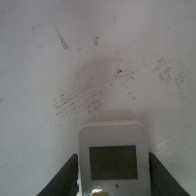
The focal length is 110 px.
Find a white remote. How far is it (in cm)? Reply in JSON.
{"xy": [112, 133], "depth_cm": 8.5}
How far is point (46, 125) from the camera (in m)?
0.104
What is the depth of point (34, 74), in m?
0.104
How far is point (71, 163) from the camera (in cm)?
8.1
